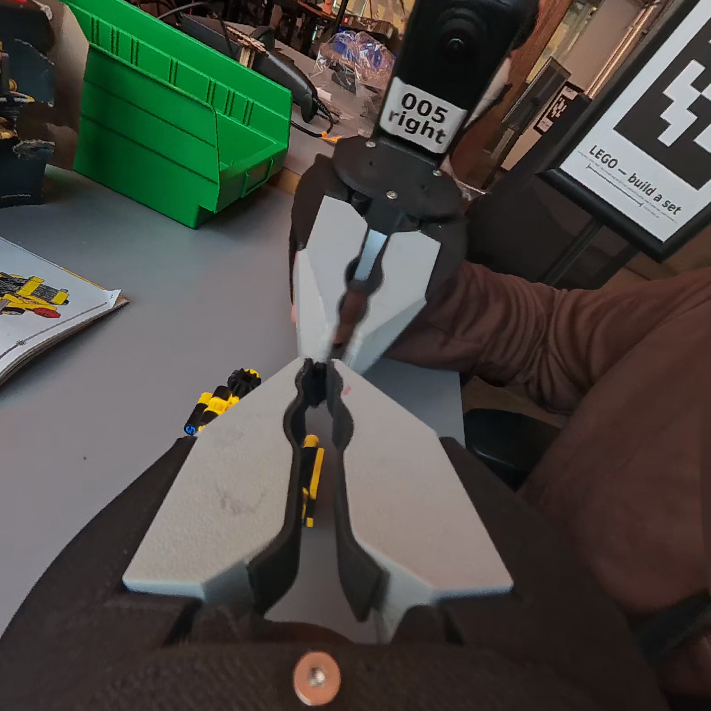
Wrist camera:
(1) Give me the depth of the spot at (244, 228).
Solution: roughly 41.6 cm
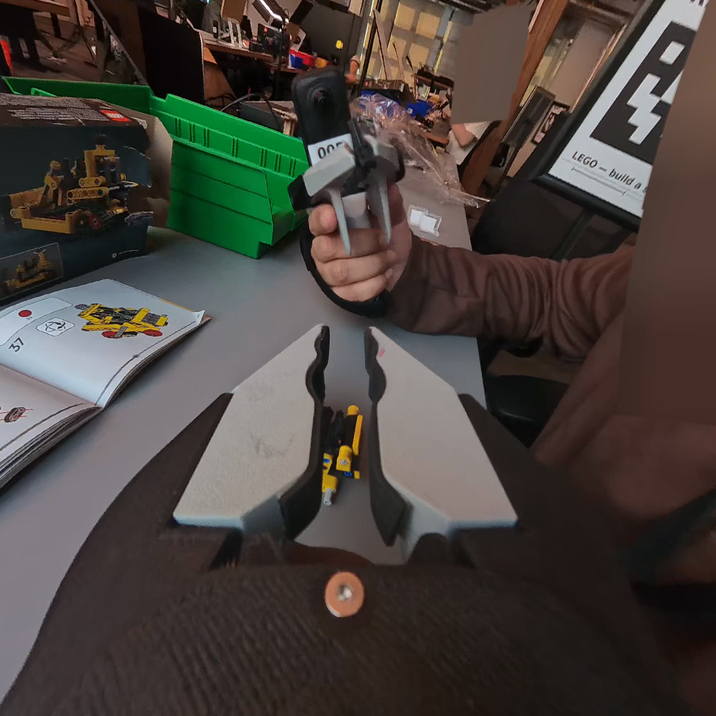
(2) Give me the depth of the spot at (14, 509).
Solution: roughly 15.5 cm
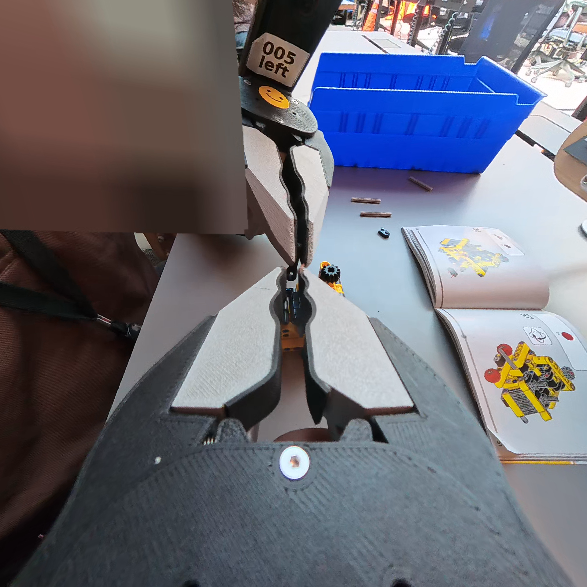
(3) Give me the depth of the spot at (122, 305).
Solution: roughly 26.6 cm
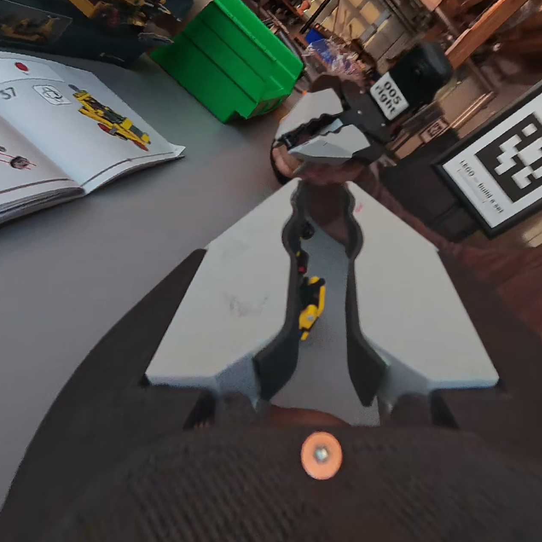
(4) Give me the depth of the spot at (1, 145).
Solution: roughly 18.0 cm
